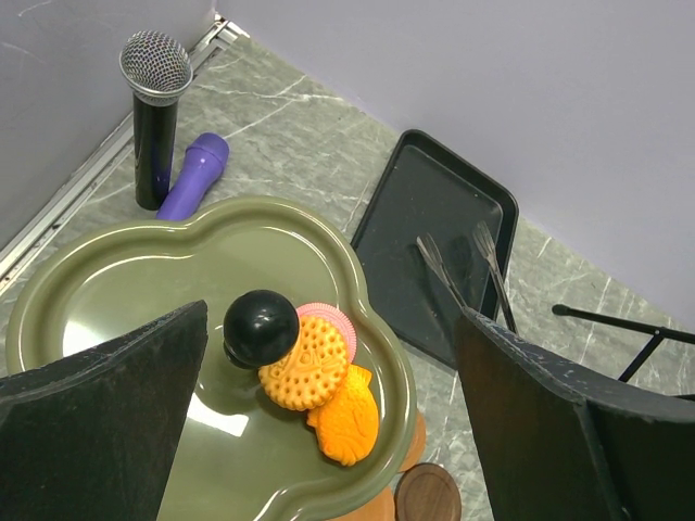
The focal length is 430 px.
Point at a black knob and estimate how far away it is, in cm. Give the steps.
Pixel: (262, 320)
Edges: (223, 329), (299, 329)
Apparent span = 299 - 223 = 76 px
True span: about 2.9 cm
Depth = focal length * true span / apparent span = 430 * 2.9 / 76 = 16.4 cm
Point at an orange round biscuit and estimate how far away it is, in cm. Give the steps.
Pixel: (302, 380)
Edges: (278, 404), (337, 331)
Apparent span = sqrt((337 - 278)^2 + (404 - 331)^2) = 94 px
True span: about 4.6 cm
Depth = focal length * true span / apparent span = 430 * 4.6 / 94 = 21.0 cm
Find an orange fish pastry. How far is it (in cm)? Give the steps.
Pixel: (345, 423)
Edges: (322, 450), (373, 395)
Apparent span = sqrt((373 - 322)^2 + (450 - 395)^2) = 75 px
True span: about 3.8 cm
Depth = focal length * true span / apparent span = 430 * 3.8 / 75 = 21.8 cm
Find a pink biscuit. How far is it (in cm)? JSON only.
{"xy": [319, 309], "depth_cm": 24.7}
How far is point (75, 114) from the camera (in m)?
0.437
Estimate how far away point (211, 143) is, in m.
0.505
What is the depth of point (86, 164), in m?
0.496
